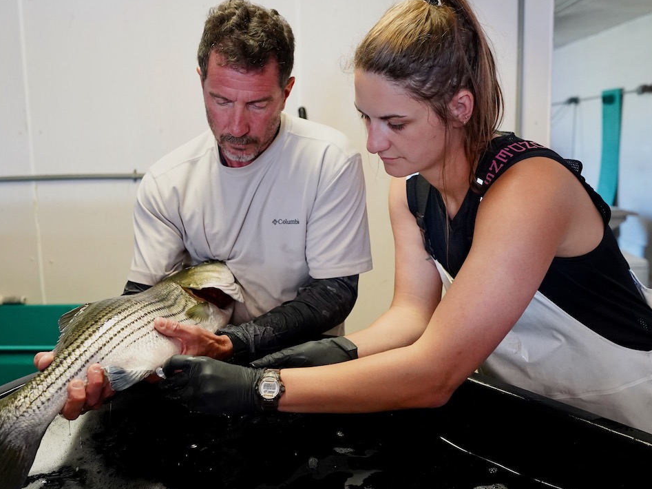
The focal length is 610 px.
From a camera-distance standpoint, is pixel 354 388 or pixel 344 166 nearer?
pixel 354 388

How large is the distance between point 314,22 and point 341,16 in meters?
0.13

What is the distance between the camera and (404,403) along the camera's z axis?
1.25 metres

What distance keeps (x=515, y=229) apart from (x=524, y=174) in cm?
12

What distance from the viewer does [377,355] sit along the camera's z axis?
127 cm

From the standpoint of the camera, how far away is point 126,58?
110 inches

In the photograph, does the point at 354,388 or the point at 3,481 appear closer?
the point at 3,481

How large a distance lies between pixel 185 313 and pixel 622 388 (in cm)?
105

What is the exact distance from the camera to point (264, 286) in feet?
6.15

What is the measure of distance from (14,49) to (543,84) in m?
2.48

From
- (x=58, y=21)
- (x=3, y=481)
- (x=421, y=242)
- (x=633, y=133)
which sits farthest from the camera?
(x=633, y=133)

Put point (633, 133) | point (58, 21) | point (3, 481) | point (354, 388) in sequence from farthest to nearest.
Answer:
point (633, 133), point (58, 21), point (354, 388), point (3, 481)

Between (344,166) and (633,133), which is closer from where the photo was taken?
(344,166)

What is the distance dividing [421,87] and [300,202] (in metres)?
0.65

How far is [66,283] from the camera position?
9.95 feet

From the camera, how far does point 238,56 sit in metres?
1.61

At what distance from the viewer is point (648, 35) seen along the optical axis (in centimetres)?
467

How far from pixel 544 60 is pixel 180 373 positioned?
91.1 inches

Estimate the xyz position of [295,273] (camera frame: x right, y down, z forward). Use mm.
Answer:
(-96, 89, 1881)

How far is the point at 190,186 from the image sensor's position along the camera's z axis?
1.87 metres

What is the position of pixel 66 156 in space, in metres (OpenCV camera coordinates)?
(-1.28, -0.43, 2.89)

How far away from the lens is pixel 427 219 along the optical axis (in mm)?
1555

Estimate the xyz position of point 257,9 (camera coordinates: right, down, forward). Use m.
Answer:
(-0.19, -0.65, 1.68)
